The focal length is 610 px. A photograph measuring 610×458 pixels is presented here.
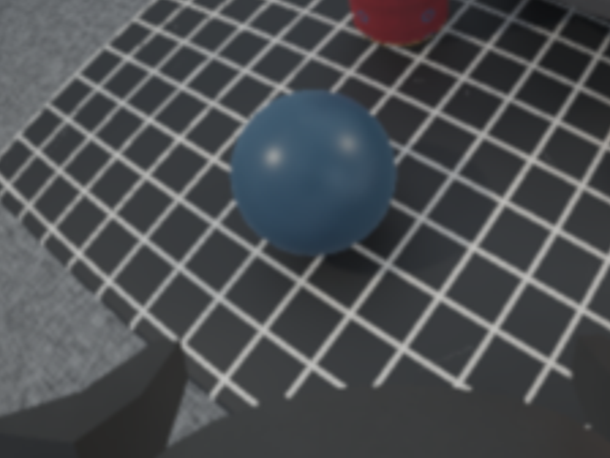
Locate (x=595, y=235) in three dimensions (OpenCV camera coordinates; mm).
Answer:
(124, 3, 240)

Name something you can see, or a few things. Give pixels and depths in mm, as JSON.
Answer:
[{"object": "ball", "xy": [314, 173], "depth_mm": 212}]

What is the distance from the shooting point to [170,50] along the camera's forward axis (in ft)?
1.149

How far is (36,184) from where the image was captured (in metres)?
0.324

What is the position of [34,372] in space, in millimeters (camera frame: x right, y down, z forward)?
(-514, 266, 1052)

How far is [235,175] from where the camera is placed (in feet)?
0.753

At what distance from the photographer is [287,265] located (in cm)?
26.6

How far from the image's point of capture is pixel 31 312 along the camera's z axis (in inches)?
43.90

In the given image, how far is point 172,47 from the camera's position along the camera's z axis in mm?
351

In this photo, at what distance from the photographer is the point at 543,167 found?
0.261 m

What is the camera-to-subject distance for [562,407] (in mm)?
211
